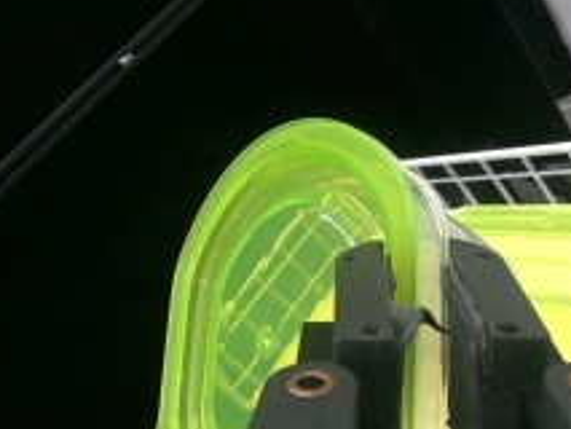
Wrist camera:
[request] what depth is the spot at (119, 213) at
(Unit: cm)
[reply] Roughly 116.0 cm
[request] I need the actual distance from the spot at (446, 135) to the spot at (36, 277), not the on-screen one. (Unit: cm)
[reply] Roughly 100.0 cm
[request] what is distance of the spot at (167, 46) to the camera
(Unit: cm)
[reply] Roughly 118.6 cm
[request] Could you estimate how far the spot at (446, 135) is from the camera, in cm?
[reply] Roughly 149.6 cm
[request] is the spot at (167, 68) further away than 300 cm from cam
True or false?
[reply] False
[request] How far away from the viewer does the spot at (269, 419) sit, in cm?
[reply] Roughly 6.8 cm
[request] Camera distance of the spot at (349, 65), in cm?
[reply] Roughly 138.3 cm
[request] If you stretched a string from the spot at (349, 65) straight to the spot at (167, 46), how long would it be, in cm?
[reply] Roughly 42.5 cm
